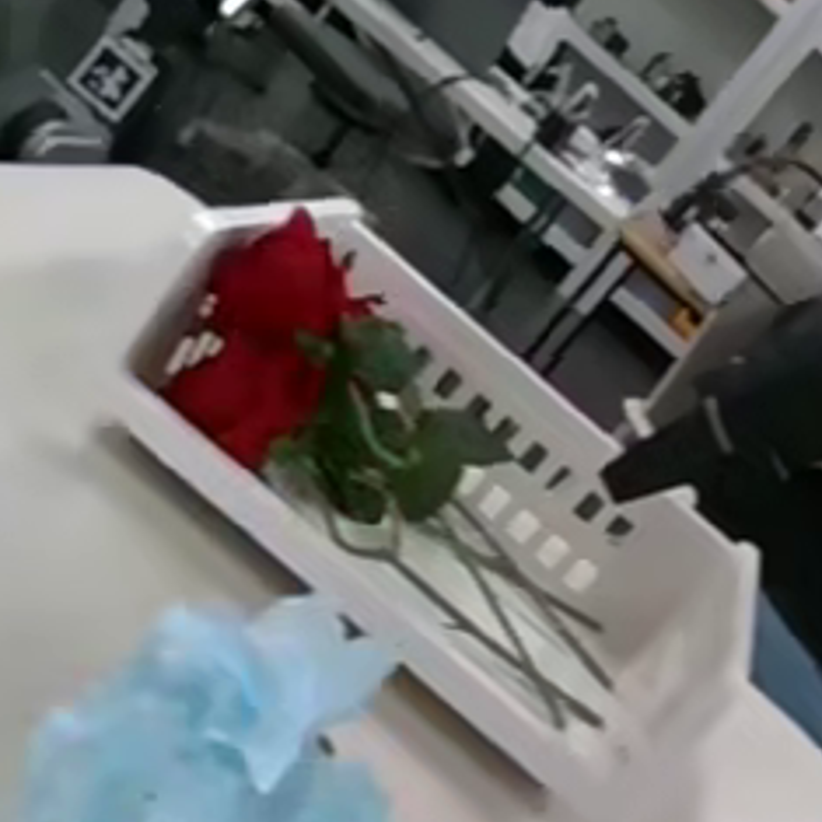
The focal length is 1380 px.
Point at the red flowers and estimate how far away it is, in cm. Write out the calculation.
Position in the image: (271, 348)
Opposite edges: (208, 439), (319, 237)
Apparent size = √((319 − 208)² + (439 − 237)²) = 230 px
Physical size ≈ 12.2 cm
Depth = focal length × physical size ÷ apparent size = 1380 × 12.2 ÷ 230 = 73.2 cm
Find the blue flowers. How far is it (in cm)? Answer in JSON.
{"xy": [204, 802], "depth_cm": 39.2}
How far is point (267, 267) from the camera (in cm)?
71.0
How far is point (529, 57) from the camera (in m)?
3.464
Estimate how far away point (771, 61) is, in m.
5.501
